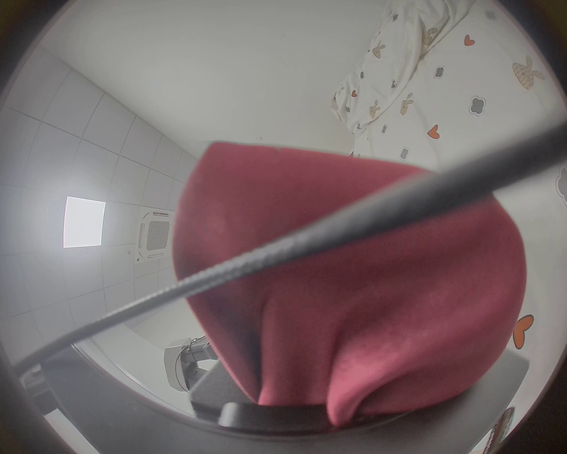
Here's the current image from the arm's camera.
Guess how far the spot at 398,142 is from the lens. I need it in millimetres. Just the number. 355
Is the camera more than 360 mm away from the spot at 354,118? yes
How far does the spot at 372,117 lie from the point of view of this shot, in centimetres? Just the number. 51.9
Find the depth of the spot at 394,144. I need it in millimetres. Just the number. 374
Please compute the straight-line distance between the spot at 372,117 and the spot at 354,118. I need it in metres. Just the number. 0.144
